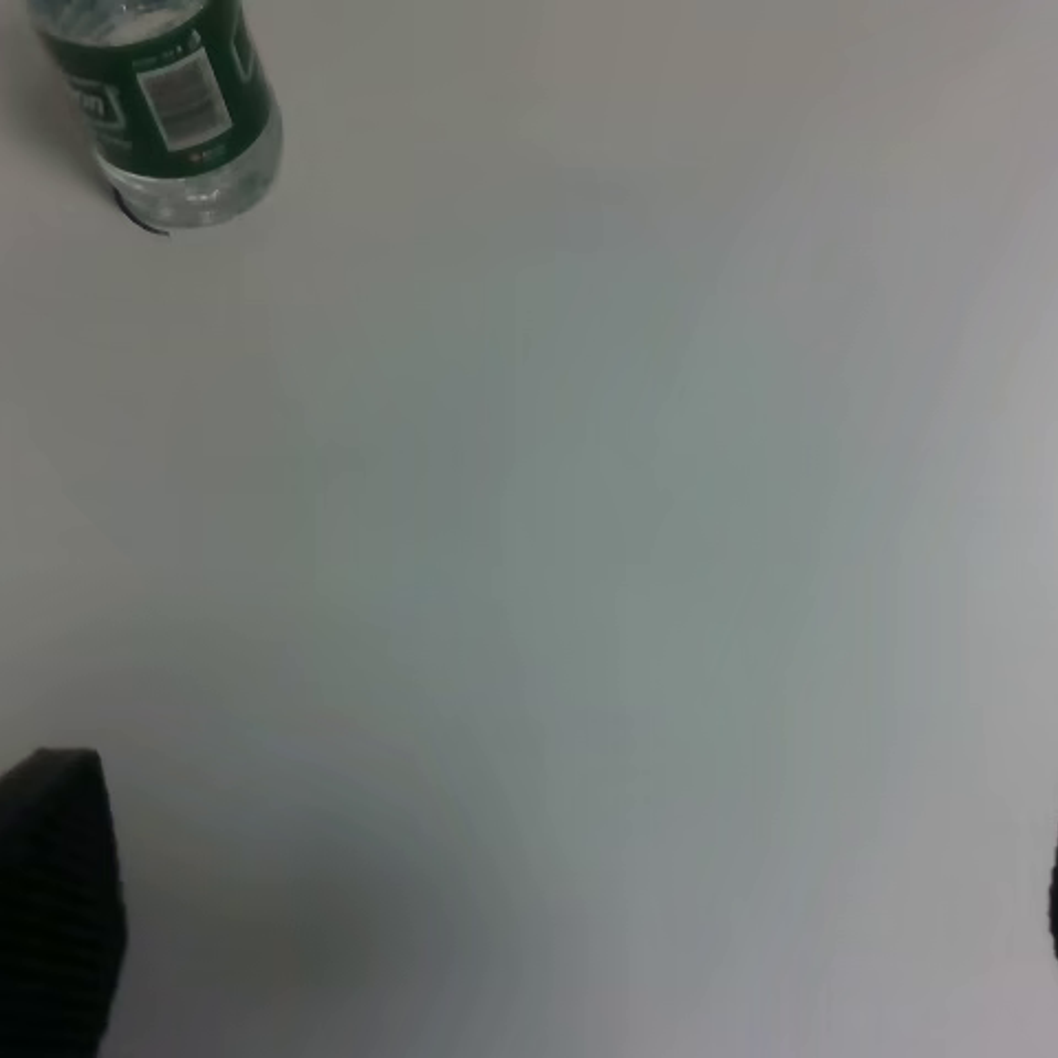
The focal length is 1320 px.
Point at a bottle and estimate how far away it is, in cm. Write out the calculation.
Location: (166, 78)
Opposite edges: (86, 125), (258, 63)
Span in pixels = sqrt((258 - 86)^2 + (125 - 63)^2) = 183 px
True span: about 5.4 cm
Distance from the camera = focal length * true span / span in pixels = 1320 * 5.4 / 183 = 39.0 cm
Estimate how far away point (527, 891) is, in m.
0.32
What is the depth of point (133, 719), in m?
0.35
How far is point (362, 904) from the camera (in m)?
0.32
